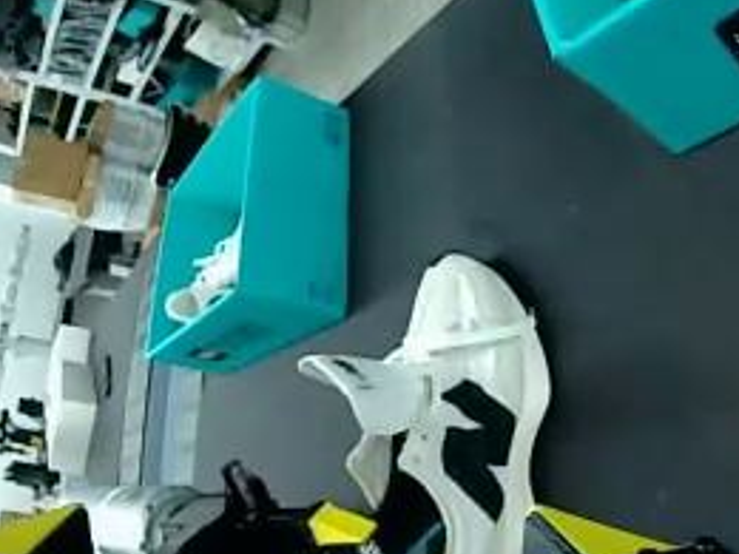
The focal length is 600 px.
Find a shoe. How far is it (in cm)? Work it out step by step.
Position in the image: (450, 410)
Edge pixels: (350, 472), (544, 416)
Size in the image = √((544 - 350)² + (472 - 416)²) = 202 px
Physical size ≈ 14.5 cm
Distance from the camera = focal length · physical size / size in the image = 600 · 14.5 / 202 = 43.1 cm
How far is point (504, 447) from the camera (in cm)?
39.1
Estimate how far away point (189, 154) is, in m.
1.821
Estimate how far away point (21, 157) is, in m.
2.689
